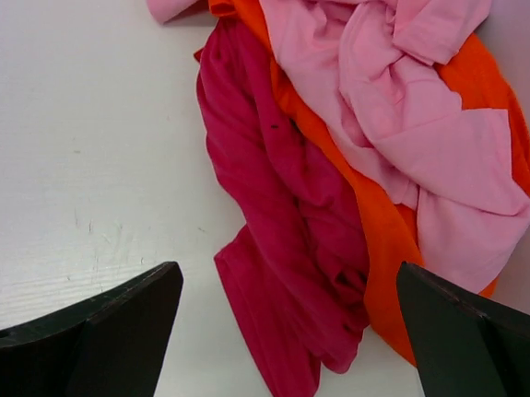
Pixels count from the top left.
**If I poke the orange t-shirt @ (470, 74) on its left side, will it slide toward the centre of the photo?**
no

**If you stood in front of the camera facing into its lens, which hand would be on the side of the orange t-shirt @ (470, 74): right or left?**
left

